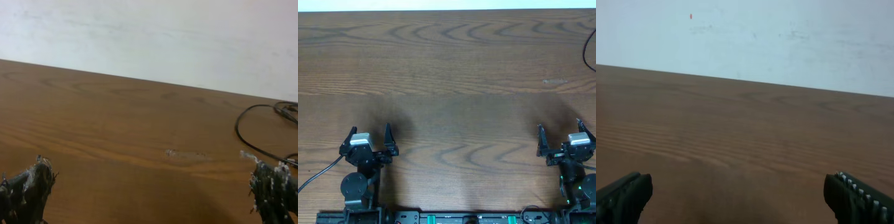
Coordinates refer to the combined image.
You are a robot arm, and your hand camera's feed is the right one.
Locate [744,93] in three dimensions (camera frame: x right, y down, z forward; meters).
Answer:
(-0.001, -0.049, 0.547)

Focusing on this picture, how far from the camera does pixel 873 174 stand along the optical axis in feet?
1.10

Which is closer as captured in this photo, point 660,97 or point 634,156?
point 634,156

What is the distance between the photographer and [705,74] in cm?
62.3

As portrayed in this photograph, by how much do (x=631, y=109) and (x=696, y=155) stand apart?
21.1 cm

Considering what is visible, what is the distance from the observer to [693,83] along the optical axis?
1.879ft

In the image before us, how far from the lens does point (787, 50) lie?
1.870ft

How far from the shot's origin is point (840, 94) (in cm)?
60.0

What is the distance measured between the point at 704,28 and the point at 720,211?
0.47 metres

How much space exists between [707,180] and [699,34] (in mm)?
420

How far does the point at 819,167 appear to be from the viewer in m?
0.34

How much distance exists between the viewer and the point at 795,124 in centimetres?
44.3

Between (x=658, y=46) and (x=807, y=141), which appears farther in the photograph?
(x=658, y=46)

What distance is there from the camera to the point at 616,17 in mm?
556

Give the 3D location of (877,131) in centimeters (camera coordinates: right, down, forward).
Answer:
(29.2, 4.3, 44.9)

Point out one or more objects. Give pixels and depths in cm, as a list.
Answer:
- white wall (788, 43): 56.0 cm

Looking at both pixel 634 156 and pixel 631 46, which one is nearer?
pixel 634 156

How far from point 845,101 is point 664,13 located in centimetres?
55.1
